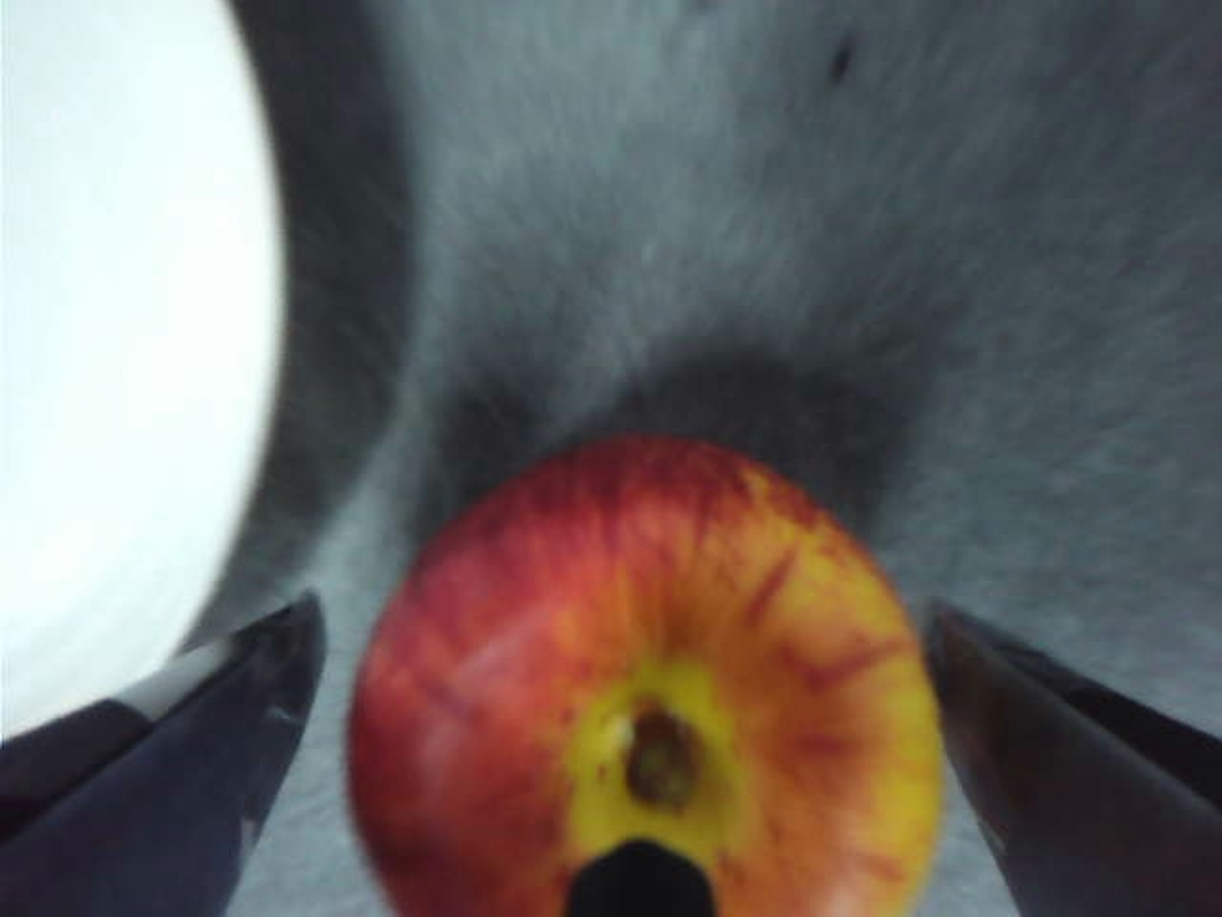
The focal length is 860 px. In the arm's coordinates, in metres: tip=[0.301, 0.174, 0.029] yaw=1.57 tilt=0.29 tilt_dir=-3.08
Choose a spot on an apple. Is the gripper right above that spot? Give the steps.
Apple: pixel (650, 690)
Spot straight below the gripper: (625, 622)
Gap right in the picture ≈ 0.003 m
Gap up in the picture ≈ 0.004 m
Picture right, in the arm's axes = (cos(yaw), sin(yaw)) = (cos(1.57), sin(1.57)) = (0.001, 1.000)
Picture up, in the arm's axes = (-sin(yaw), cos(yaw)) = (-1.000, 0.001)
Move = gap right × picture right + gap up × picture up = 0.003 × (0.001, 1.000) + 0.004 × (-1.000, 0.001) = (-0.004, 0.003) m
New position = tip + move = (0.301, 0.174) + (-0.004, 0.003) = (0.297, 0.177) m
Distance to move = √((-0.004)² + 0.003²) = 0.005 m
Lined up (within 0.02 m)? 0.005 < 0.02, so yes
